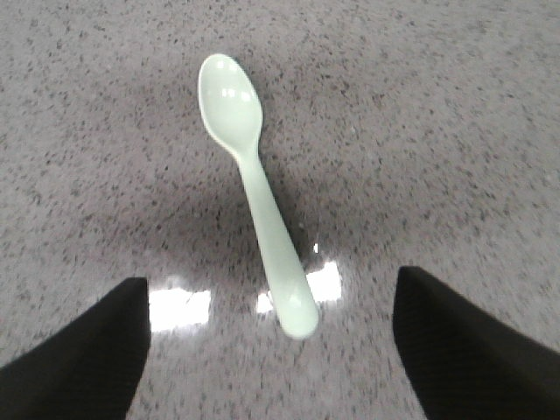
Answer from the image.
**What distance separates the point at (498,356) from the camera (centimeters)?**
about 7.7 centimeters

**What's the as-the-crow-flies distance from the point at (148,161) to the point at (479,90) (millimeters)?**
about 194 millimeters

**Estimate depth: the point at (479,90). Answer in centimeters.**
about 25.6 centimeters

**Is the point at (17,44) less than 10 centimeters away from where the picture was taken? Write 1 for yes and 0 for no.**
0

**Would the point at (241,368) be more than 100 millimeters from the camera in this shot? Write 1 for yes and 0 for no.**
1

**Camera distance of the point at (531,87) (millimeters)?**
about 259 millimeters

